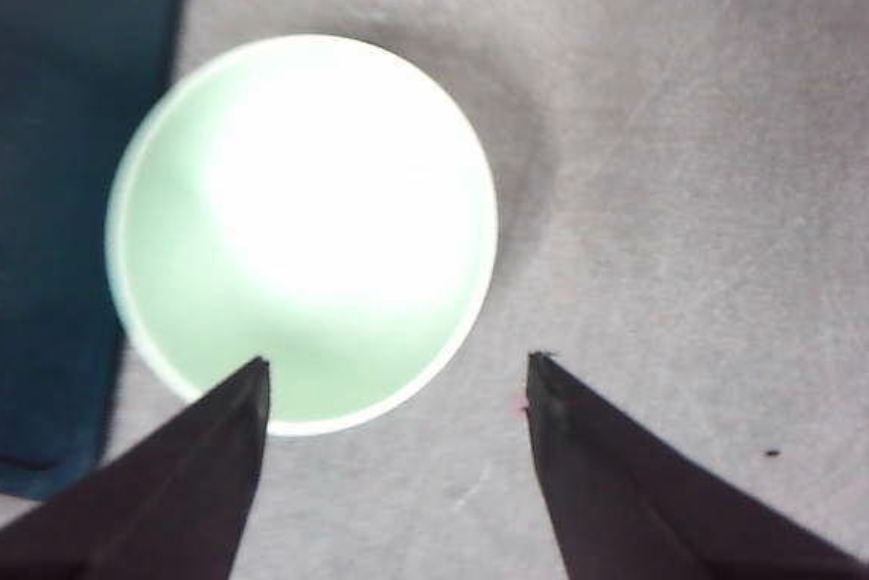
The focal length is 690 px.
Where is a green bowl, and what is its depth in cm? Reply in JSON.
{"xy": [302, 207], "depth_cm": 29.5}
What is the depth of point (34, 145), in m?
0.31
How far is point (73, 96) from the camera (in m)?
0.31
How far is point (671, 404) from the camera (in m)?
0.26
